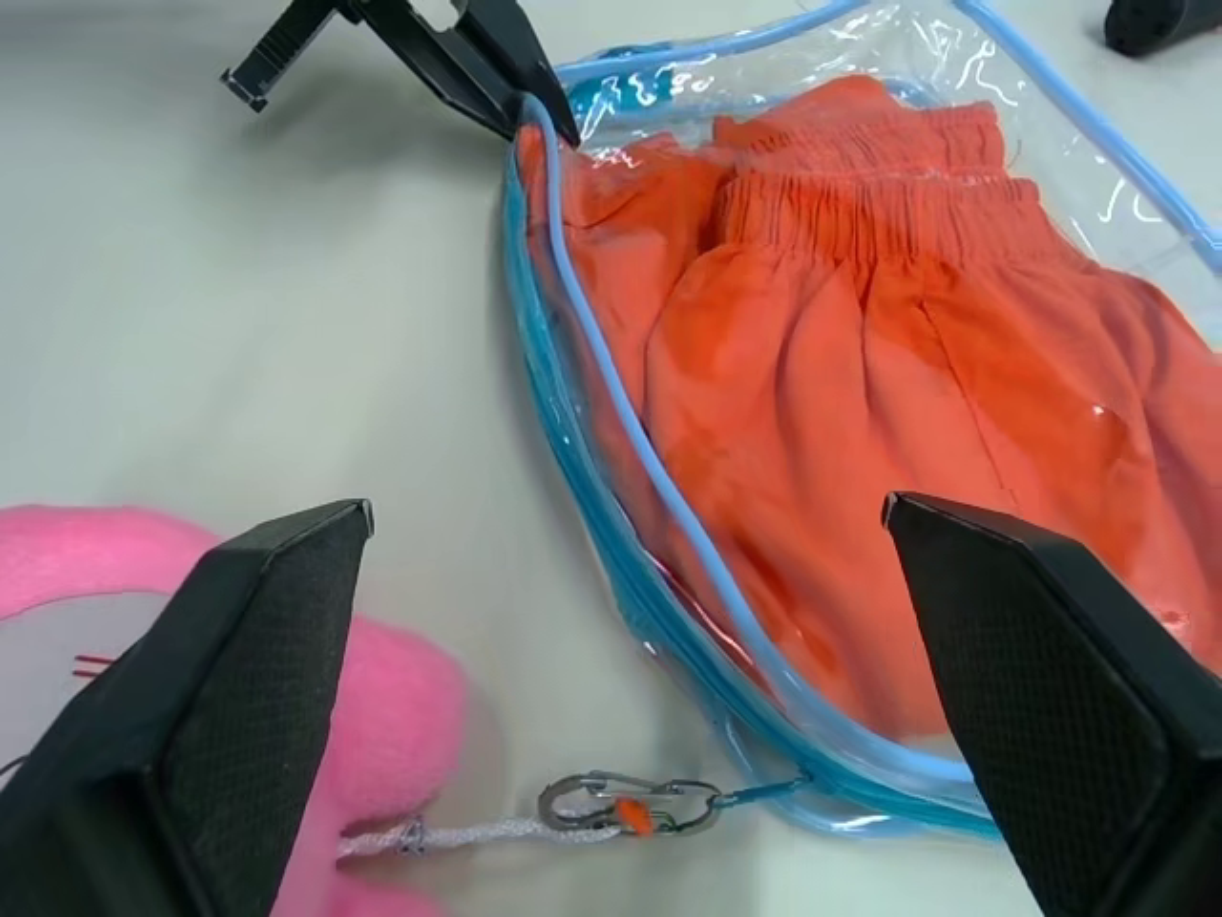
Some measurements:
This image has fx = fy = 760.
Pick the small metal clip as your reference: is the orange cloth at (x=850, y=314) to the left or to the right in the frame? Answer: right
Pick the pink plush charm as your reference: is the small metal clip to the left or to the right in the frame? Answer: right
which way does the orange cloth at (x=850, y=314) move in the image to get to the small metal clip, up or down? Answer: down
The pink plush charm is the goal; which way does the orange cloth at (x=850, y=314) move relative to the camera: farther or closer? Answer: closer
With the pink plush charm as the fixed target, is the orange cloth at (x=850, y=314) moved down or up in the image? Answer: down
